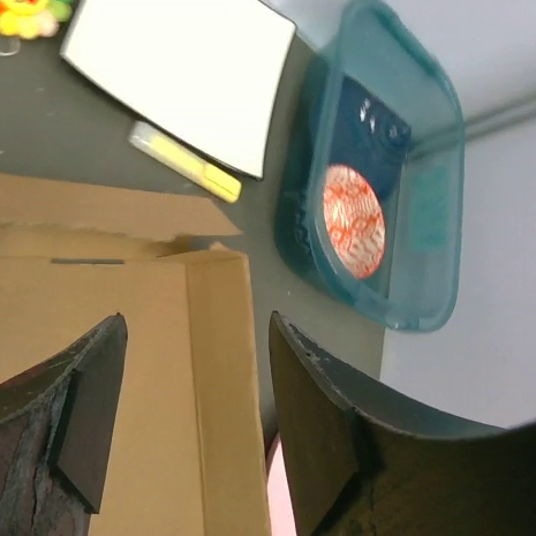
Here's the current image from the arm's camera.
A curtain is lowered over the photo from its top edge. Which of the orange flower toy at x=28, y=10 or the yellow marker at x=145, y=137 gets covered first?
the orange flower toy

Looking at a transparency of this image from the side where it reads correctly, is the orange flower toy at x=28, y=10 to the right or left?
left

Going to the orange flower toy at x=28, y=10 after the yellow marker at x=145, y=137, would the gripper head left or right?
left

